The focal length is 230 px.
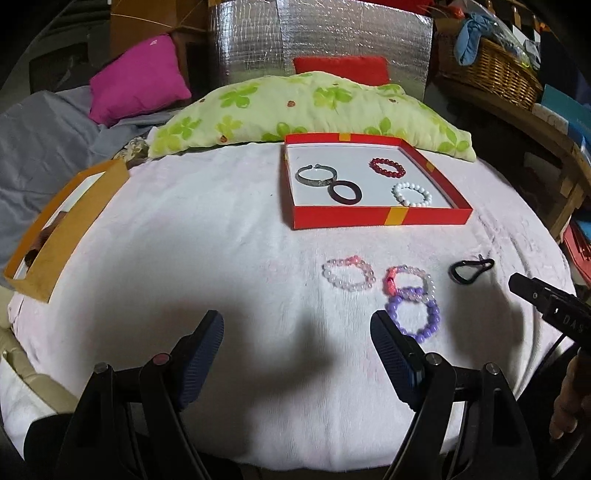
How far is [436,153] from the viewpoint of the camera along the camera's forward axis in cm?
46.9

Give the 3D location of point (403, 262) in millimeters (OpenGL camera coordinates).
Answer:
(118, -10, -226)

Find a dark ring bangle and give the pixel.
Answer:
[345,192]

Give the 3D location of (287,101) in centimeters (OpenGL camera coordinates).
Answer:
(-1.6, 34.4, -43.1)

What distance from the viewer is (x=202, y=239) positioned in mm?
255

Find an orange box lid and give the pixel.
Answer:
(55,229)

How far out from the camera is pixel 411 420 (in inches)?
4.99

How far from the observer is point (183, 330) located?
181mm

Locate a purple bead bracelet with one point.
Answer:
[413,314]

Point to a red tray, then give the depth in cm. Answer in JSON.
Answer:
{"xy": [343, 218], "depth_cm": 25.3}

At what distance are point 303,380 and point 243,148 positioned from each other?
452mm

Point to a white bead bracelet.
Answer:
(412,194)

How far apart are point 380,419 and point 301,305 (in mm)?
123

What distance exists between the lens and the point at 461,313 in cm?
18.1

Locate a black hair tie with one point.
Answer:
[470,270]

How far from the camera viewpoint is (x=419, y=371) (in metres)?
0.065

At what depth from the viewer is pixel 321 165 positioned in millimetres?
353

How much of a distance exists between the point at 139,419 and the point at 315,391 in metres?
0.159

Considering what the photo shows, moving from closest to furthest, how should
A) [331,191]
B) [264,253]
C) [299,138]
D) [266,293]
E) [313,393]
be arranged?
[313,393] < [266,293] < [264,253] < [331,191] < [299,138]

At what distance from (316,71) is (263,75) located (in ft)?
1.275

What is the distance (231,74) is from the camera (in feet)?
2.563

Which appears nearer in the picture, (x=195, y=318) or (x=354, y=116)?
(x=195, y=318)

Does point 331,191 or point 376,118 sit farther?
point 376,118
